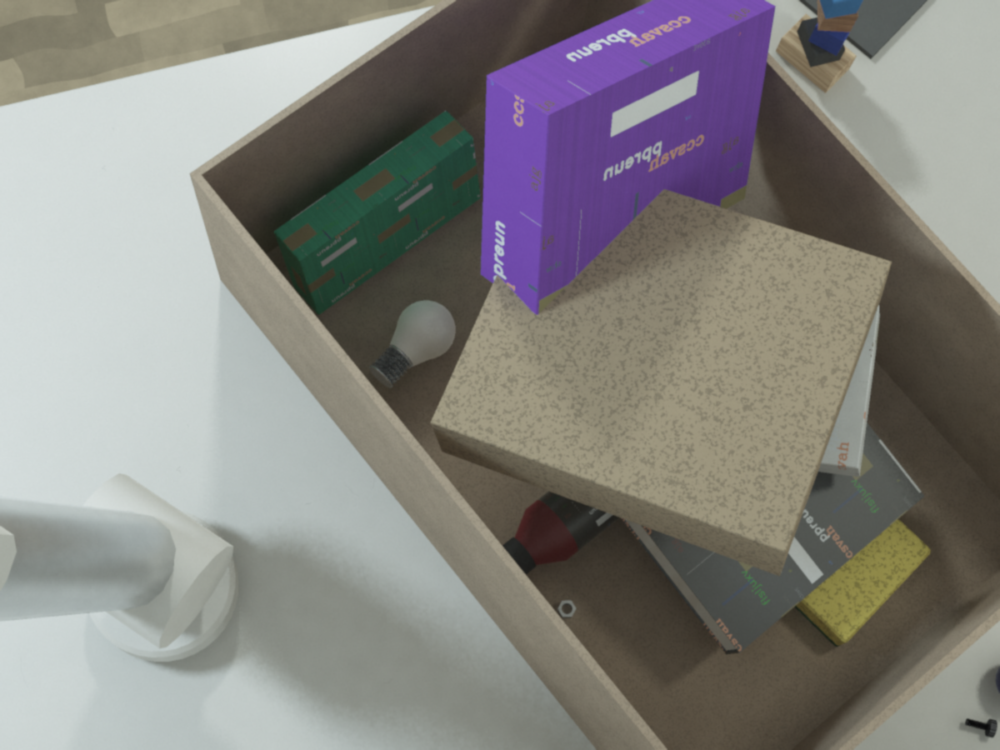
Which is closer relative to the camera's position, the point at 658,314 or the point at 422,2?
the point at 658,314

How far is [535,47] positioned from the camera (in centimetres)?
143.0

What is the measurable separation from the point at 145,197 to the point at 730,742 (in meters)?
0.665

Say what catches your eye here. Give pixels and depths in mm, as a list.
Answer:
- box (617, 133): 1116 mm

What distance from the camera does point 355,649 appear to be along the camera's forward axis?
130.7 centimetres

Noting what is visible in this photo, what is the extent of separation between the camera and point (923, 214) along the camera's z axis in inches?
57.00

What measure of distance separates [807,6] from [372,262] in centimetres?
47.3

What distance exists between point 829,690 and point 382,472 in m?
0.398

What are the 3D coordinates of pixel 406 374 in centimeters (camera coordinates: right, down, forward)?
(-7.8, 0.0, 137.3)

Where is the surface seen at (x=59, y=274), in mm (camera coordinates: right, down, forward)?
(-370, -84, 1383)

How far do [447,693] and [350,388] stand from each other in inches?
10.85

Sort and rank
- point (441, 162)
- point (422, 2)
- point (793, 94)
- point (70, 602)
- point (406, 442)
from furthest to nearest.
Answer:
point (422, 2) → point (441, 162) → point (793, 94) → point (406, 442) → point (70, 602)

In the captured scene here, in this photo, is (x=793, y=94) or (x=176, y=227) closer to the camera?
(x=793, y=94)

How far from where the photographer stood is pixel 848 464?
1201 millimetres

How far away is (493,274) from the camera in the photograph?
118.4 cm

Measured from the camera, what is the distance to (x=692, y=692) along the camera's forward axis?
1.310m

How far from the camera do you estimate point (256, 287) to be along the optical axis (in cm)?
125.3

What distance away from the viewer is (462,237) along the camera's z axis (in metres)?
1.412
